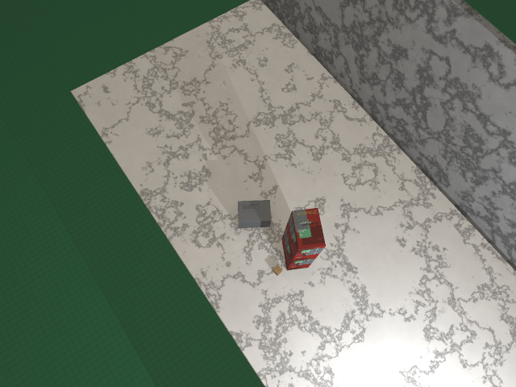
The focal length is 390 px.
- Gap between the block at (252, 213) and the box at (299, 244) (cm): 5 cm
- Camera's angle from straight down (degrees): 22 deg
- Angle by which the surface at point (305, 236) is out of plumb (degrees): 90 deg
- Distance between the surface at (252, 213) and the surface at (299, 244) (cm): 25 cm
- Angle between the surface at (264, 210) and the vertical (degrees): 90 deg
